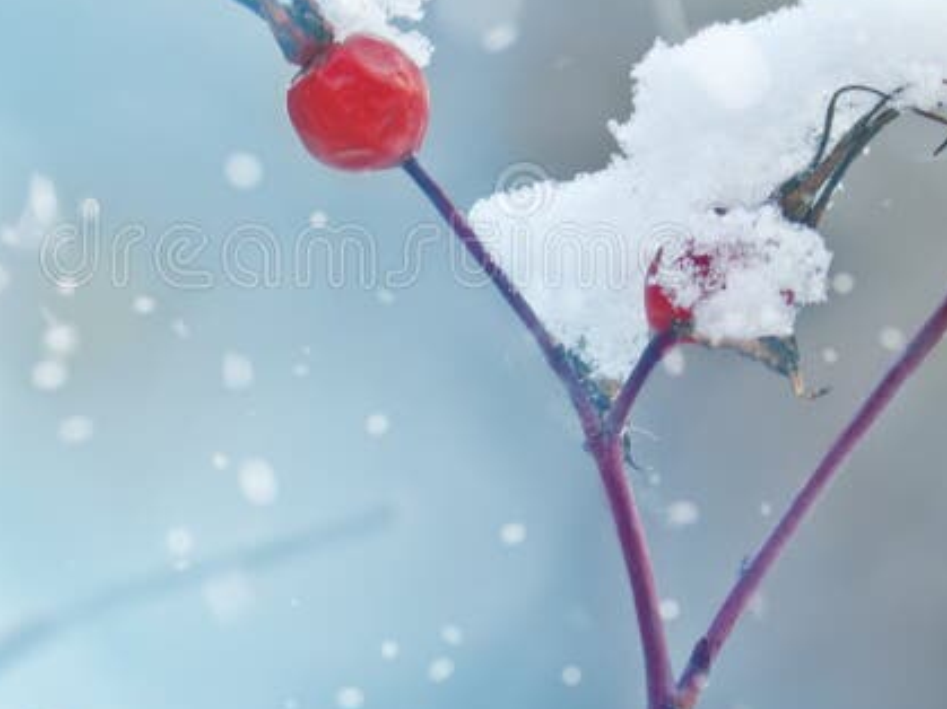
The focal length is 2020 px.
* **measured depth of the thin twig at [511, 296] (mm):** 177
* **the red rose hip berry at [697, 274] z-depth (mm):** 180
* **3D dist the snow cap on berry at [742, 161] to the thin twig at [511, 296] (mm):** 26
